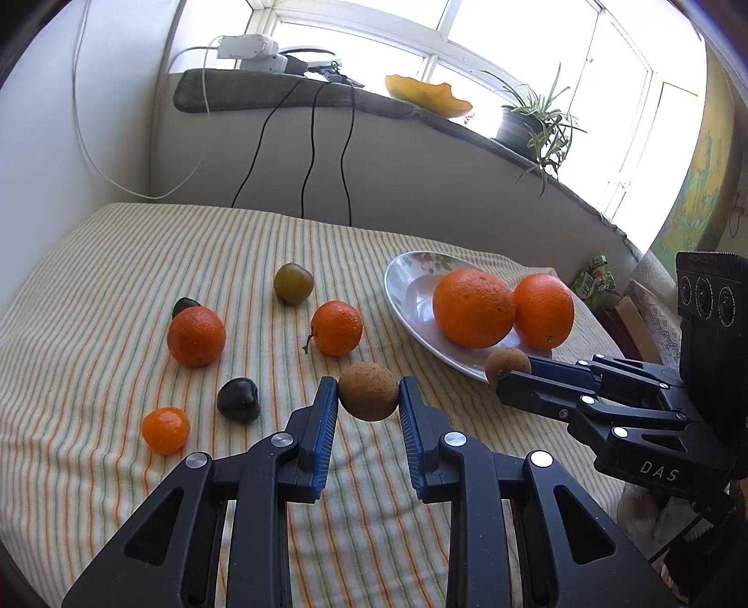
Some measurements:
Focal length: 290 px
Prompt: If a depth image from this camera shows near things brighter, would the potted plant located at 538,132 appear brighter than the brown fruit located at 367,387?
Response: No.

Prompt: Would the brown fruit located at 367,387 need a longer hook than the potted plant located at 538,132 to pull it in to the camera?
Response: No.

Prompt: Which side edge of the image does the brown fruit located at 367,387 manage to be nearer to than the potted plant located at 538,132, right or left?
Response: Left.

Prompt: If the box drawn around the potted plant located at 538,132 is expanded until it covers the brown fruit located at 367,387 too, which vertical edge of the box stays where it was, the left or right one?
Response: Right.

